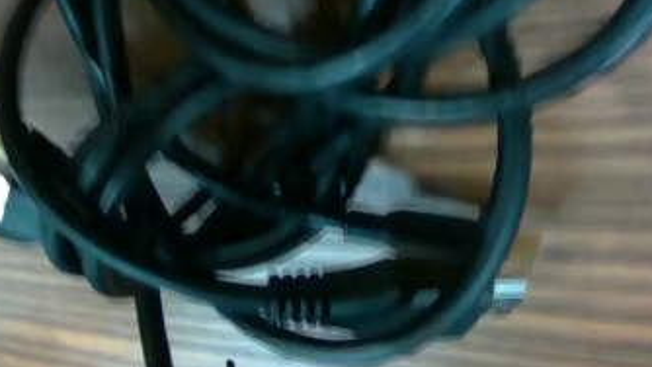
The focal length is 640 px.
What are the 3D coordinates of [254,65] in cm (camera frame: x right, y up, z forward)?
(-1.4, 2.2, 11.8)

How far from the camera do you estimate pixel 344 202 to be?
15.3 cm

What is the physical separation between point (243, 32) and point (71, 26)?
0.136 ft

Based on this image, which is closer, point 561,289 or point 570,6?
point 570,6

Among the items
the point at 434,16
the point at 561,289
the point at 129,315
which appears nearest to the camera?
the point at 434,16

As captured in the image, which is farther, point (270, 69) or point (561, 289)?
point (561, 289)

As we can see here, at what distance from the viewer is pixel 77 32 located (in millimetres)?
132

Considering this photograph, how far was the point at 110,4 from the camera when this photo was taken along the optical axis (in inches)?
5.03

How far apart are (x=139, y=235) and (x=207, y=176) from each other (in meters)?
0.02

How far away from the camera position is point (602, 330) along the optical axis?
0.16m

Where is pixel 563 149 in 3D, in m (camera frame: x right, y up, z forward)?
(0.048, 0.007, 0.137)

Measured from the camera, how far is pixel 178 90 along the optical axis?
0.13 metres

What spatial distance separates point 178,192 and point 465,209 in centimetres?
7.7

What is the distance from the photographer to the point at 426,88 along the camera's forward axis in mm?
140

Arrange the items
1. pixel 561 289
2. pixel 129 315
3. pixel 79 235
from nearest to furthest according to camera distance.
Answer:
pixel 79 235
pixel 561 289
pixel 129 315

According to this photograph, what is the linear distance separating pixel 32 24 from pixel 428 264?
116mm

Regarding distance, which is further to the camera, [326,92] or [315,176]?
[315,176]

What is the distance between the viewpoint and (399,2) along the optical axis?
11.5 centimetres

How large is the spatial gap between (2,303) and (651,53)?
9.19 inches

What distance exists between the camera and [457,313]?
0.450 feet

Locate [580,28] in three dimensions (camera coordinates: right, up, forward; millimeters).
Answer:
(47, 29, 123)

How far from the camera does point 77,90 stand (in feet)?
0.56
